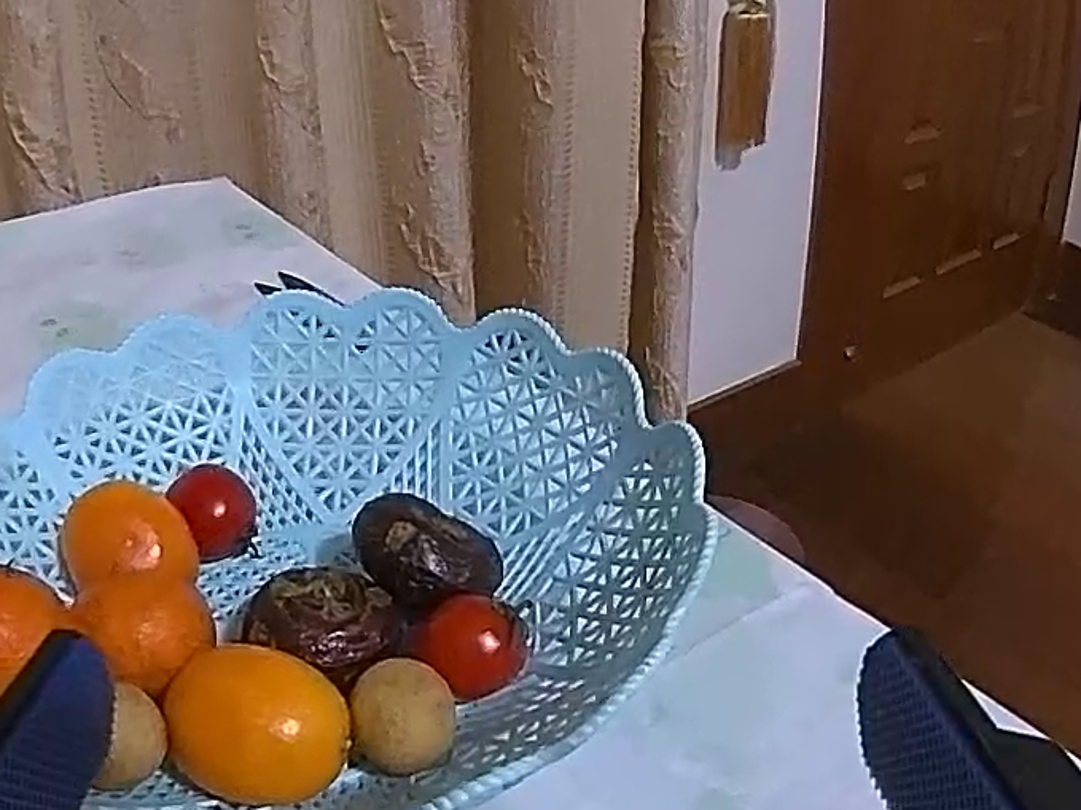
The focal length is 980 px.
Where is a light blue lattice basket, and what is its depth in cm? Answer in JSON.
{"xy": [331, 401], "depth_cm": 32.7}
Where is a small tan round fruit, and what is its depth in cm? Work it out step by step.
Position in the image: (403, 704)
Edge pixels: (352, 716), (454, 716)
Size in the image = 454 - 352 = 102 px
Real size ≈ 2.3 cm
Depth = focal length · real size / size in the image = 980 · 2.3 / 102 = 22.1 cm
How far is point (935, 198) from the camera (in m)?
1.697
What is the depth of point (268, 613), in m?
0.237
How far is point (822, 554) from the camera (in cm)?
144.7
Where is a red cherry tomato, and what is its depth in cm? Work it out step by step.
Position in the image: (473, 638)
Edge pixels: (439, 605), (509, 681)
Size in the image = √((509 - 439)² + (681 - 605)²) = 103 px
Real size ≈ 2.6 cm
Depth = focal length · real size / size in the image = 980 · 2.6 / 103 = 24.7 cm
